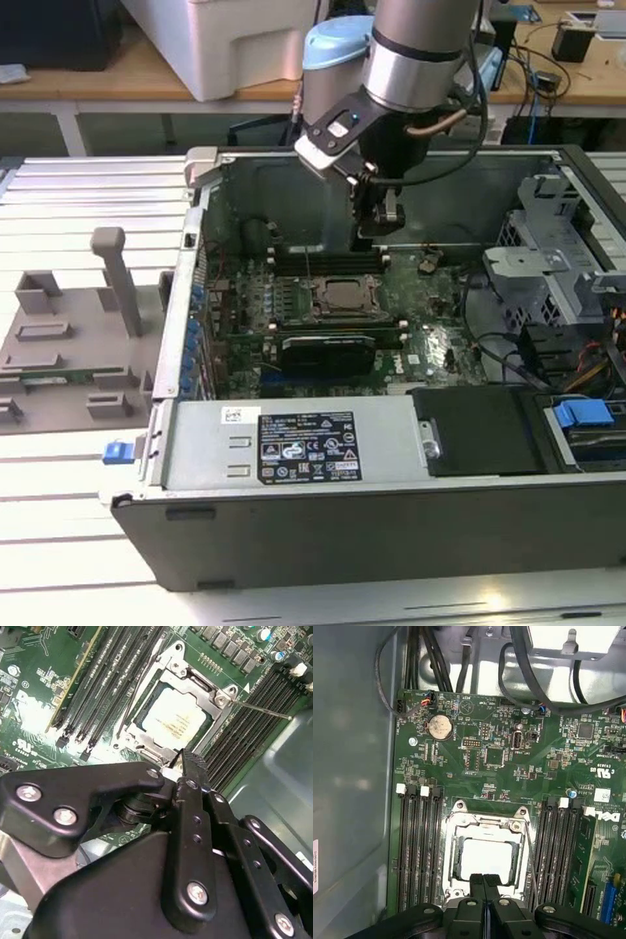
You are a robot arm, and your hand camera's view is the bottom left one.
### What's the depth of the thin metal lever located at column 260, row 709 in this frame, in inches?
8.6 inches.

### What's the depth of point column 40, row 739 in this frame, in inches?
8.7 inches.

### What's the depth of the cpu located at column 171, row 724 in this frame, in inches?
8.5 inches.

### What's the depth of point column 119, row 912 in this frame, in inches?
2.3 inches.

